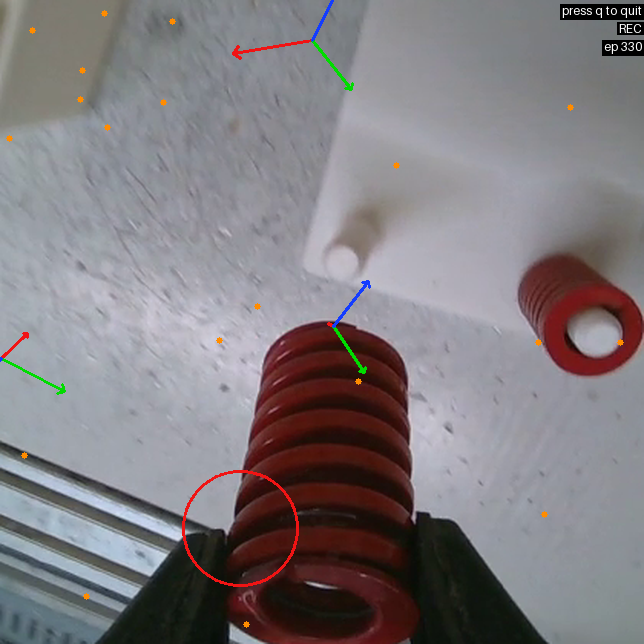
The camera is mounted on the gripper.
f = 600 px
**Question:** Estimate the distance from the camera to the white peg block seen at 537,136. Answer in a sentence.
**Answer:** That's 8.5 inches.

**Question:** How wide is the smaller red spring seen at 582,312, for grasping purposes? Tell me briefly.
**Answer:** 1.1 inches wide.

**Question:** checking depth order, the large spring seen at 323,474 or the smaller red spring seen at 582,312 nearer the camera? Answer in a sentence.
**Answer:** It looks like the large spring is nearer.

